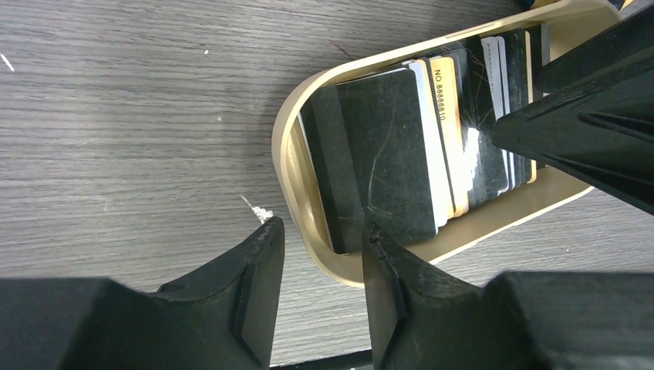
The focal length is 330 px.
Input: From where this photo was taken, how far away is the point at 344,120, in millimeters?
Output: 151
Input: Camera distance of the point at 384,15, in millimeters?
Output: 170
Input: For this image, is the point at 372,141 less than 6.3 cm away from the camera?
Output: No
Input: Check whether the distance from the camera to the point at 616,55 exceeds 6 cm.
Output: Yes
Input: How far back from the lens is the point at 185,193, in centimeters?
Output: 16.2
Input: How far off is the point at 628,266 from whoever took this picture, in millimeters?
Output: 283
